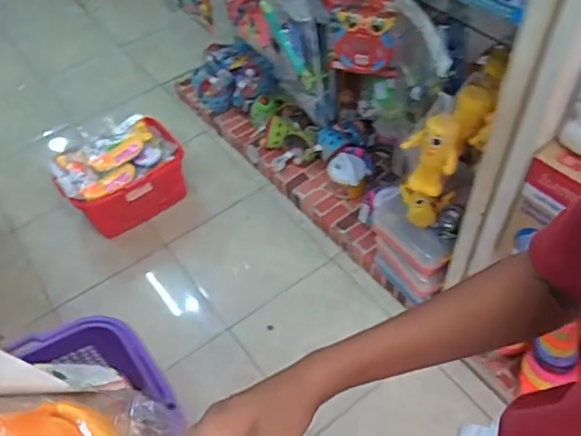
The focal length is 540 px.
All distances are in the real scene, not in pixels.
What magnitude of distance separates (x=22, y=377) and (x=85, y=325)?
26.0cm

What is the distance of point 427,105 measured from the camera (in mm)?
1092

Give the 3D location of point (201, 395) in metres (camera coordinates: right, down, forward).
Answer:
(-0.223, 0.444, 1.343)

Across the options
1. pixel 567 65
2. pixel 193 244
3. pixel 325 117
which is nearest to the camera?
pixel 567 65

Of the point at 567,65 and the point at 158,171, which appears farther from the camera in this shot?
the point at 158,171

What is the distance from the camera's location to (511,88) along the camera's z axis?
860mm

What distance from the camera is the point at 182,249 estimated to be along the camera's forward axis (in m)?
1.66

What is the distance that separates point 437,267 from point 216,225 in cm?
73.0

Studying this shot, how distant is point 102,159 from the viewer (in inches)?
65.84

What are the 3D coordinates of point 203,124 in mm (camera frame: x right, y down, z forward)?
(-338, -362, 2070)

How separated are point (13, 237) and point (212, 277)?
67.9cm

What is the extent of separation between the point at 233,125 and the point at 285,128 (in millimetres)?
201

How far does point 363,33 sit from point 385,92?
0.20 m

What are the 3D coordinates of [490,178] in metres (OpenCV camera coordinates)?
(0.376, -0.073, 1.005)

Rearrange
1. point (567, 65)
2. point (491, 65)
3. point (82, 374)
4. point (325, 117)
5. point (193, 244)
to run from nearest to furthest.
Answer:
1. point (82, 374)
2. point (567, 65)
3. point (491, 65)
4. point (325, 117)
5. point (193, 244)

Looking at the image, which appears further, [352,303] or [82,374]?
[352,303]

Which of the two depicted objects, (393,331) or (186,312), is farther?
(186,312)

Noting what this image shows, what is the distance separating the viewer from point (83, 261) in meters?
1.80

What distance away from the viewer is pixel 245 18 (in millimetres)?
1654

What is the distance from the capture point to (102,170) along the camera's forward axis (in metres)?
1.65

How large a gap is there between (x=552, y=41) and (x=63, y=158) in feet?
4.77

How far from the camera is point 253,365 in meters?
1.47

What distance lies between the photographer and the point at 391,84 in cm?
133.7
